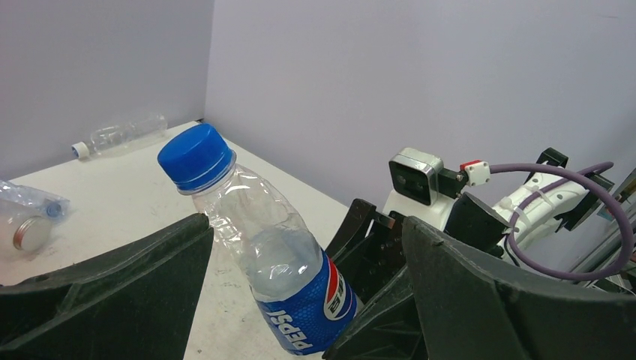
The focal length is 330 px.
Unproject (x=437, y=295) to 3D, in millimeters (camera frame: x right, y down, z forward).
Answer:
(39, 36, 104)

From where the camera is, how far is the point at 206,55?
0.90m

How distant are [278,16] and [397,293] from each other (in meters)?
0.74

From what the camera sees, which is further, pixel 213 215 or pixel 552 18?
pixel 552 18

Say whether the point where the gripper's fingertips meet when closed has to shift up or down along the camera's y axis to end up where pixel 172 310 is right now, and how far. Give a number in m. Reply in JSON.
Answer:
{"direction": "down", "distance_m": 0.026}

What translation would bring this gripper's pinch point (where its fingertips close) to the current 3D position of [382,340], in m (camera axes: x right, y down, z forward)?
(0.054, 0.098, 0.088)

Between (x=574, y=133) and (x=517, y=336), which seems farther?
(x=574, y=133)

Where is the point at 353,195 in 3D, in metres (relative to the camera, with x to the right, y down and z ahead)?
(0.101, 0.030, 0.875)

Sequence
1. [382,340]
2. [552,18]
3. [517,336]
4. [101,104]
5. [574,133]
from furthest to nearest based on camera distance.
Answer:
[101,104], [574,133], [552,18], [382,340], [517,336]

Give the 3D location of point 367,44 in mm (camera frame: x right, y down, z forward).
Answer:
(112, -306, 709)

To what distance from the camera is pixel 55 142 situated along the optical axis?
654mm

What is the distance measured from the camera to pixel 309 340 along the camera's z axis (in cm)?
20.4

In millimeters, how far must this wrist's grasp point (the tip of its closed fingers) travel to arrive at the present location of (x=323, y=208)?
656

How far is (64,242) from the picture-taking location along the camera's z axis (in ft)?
1.76

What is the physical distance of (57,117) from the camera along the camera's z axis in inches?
25.01

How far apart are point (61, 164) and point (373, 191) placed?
27.95 inches

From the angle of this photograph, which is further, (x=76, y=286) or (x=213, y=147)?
(x=213, y=147)

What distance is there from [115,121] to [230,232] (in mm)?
747

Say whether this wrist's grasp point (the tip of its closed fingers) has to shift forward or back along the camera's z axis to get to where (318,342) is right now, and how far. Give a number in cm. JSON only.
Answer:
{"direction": "forward", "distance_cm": 5.7}

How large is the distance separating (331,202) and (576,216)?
19.55 inches

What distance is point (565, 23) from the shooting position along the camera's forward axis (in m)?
0.56

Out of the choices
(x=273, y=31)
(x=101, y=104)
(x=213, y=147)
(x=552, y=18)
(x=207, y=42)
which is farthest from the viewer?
(x=207, y=42)

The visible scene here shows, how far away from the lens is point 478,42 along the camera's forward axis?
2.043 feet

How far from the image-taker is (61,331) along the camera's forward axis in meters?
0.06

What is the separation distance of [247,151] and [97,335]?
2.807 ft

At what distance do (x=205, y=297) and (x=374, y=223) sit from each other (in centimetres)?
35.3

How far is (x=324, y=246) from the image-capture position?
69.9cm
